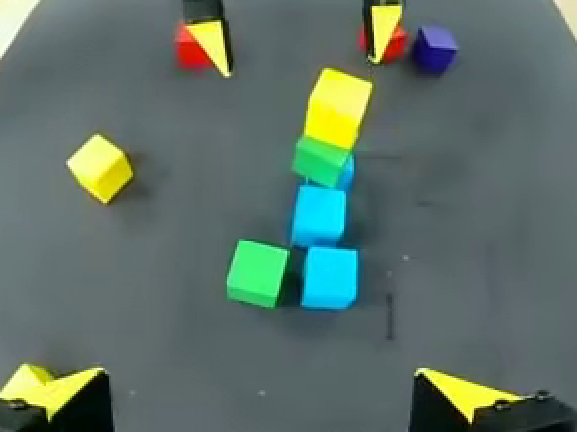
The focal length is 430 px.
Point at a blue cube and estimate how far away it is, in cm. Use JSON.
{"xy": [328, 266], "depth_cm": 24.8}
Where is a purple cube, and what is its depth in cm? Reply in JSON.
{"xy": [435, 45], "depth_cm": 34.1}
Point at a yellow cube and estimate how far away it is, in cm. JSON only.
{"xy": [99, 165], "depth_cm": 26.6}
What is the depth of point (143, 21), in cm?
37.6
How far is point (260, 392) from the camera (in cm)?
24.2
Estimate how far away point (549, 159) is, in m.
0.33
